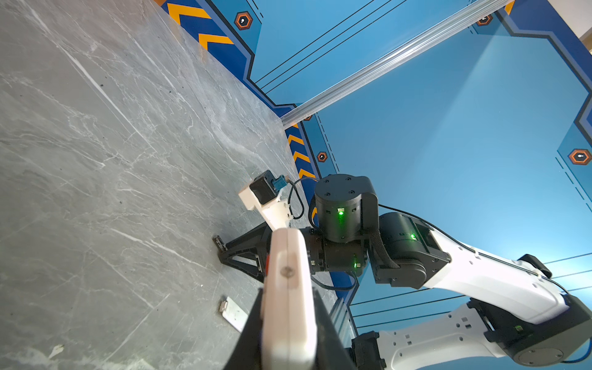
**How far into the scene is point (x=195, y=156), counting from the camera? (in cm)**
35.1

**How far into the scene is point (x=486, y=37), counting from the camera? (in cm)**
69.9

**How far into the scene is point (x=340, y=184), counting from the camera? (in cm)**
25.5

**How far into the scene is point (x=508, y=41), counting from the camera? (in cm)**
67.1

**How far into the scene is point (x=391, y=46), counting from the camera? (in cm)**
75.6

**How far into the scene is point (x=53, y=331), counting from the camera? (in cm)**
15.3

